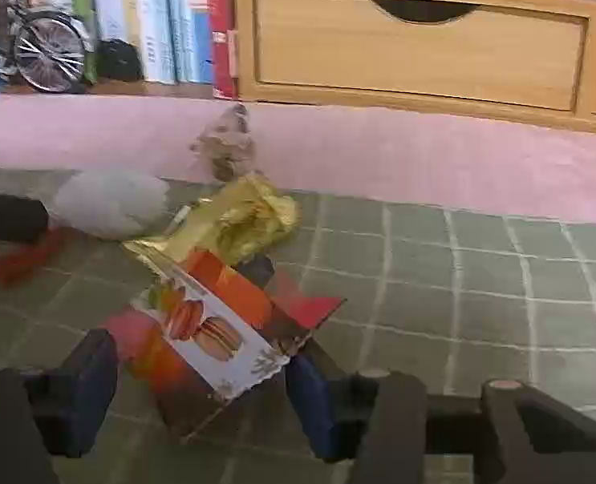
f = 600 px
In camera coordinates, the spot at pixel (298, 207) has a depth of 27.5 cm.
Seen from the camera, the spot at pixel (479, 348) lies at a depth of 19.7 cm.
From the lens, the spot at pixel (463, 409) is about 8.8 cm away.
Measured in 3D, the distance from the spot at pixel (131, 123) to the spot at pixel (479, 348) is 27.0 cm.
Taking depth into account, the spot at pixel (60, 246) and the spot at pixel (463, 409) are 20.4 cm apart.
From the viewpoint of this photo, the spot at pixel (131, 123) is 37.2 cm away.
In camera coordinates, the spot at pixel (60, 246) has a depth of 24.4 cm.
